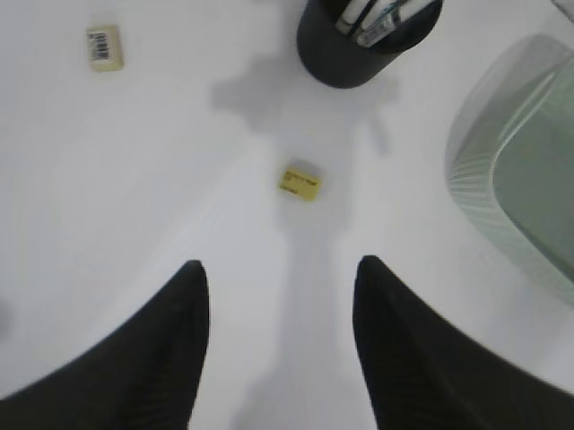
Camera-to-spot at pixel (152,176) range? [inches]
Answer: about 14.0 in
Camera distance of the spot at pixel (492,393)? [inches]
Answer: about 2.5 in
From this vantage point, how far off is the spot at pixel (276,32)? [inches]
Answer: about 14.3 in
